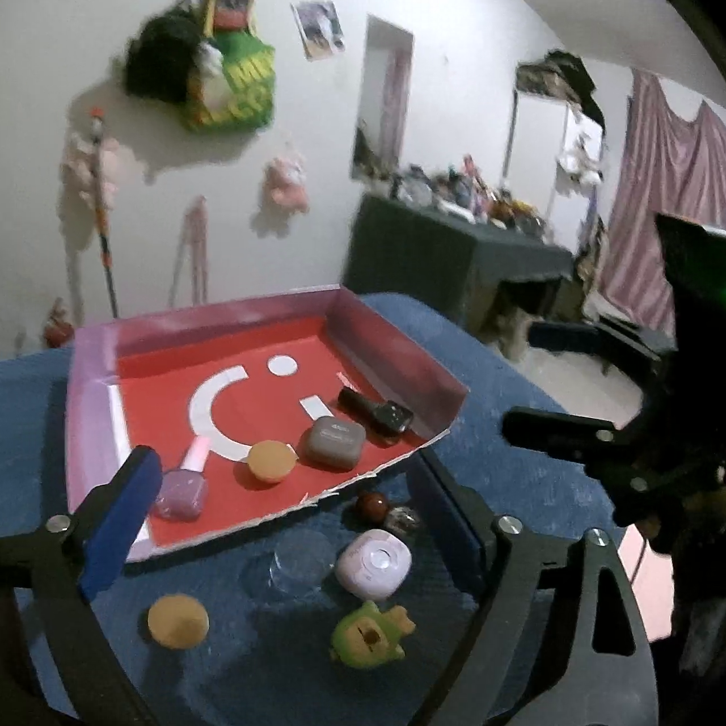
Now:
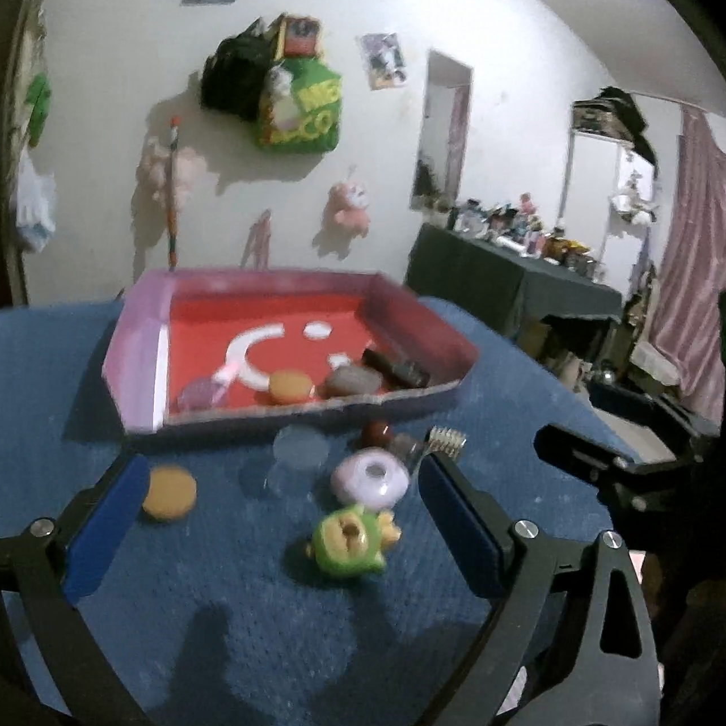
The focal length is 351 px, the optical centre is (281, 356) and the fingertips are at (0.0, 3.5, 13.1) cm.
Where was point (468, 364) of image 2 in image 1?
[455, 399]
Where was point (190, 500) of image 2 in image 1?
[202, 630]
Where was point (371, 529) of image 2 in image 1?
[389, 629]
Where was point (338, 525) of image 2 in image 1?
[358, 633]
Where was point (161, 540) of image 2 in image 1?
[185, 667]
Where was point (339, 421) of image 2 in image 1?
[332, 500]
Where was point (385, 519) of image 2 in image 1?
[400, 613]
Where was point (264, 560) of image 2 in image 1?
[291, 668]
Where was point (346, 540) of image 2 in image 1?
[368, 646]
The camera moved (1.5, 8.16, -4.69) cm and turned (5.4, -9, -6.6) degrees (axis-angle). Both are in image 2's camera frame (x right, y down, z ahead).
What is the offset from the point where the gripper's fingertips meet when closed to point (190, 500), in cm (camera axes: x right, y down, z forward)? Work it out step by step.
In image 1: (202, 630)
Lens distortion: too large to triangulate
Estimated depth ≈ 19.3 cm
Right of the camera ≈ -5.5 cm
Down from the camera ≈ 8.7 cm
From the fingertips = (right, down, depth) - fingertips = (-5.5, 8.7, 19.3) - (0.0, 3.5, 13.1) = (-5.5, 5.2, 6.2) cm
Between the fingers? no
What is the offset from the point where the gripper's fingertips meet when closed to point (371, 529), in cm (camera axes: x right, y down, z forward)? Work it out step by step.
In image 1: (389, 629)
Lens distortion: too large to triangulate
Estimated depth ≈ 16.5 cm
Right of the camera ≈ 4.7 cm
Down from the camera ≈ 9.2 cm
From the fingertips = (right, down, depth) - fingertips = (4.7, 9.2, 16.5) - (0.0, 3.5, 13.1) = (4.7, 5.7, 3.4) cm
Between the fingers? no
